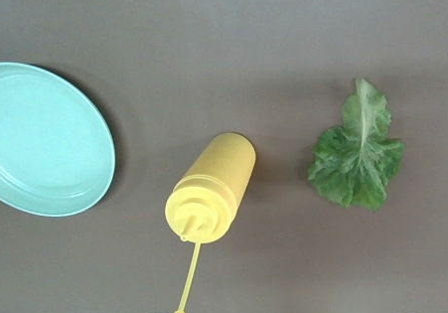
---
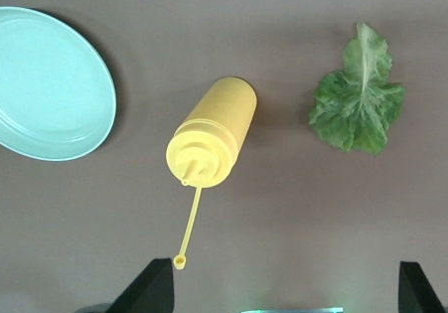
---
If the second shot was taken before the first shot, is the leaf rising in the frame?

no

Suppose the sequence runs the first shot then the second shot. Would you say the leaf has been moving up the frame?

yes

